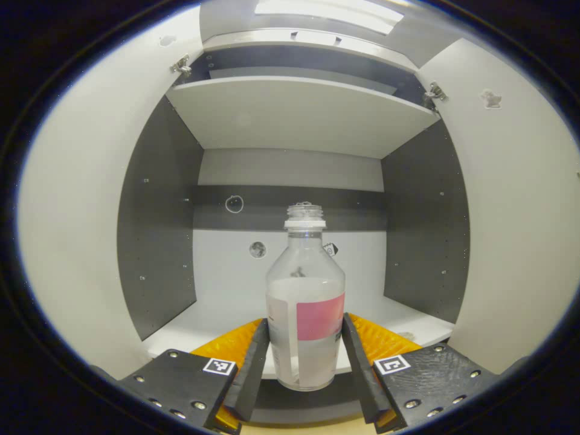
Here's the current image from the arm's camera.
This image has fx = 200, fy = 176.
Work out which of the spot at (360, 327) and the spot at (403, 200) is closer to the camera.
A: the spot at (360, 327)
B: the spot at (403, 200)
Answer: A: the spot at (360, 327)
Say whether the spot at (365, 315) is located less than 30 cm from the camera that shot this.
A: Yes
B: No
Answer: B: No
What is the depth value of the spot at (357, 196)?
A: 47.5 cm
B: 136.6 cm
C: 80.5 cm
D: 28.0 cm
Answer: A: 47.5 cm
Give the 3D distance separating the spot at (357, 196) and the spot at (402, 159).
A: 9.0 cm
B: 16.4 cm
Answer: B: 16.4 cm
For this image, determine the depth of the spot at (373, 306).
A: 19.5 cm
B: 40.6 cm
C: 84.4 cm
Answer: B: 40.6 cm
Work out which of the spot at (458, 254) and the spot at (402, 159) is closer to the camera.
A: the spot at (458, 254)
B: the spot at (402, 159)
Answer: A: the spot at (458, 254)
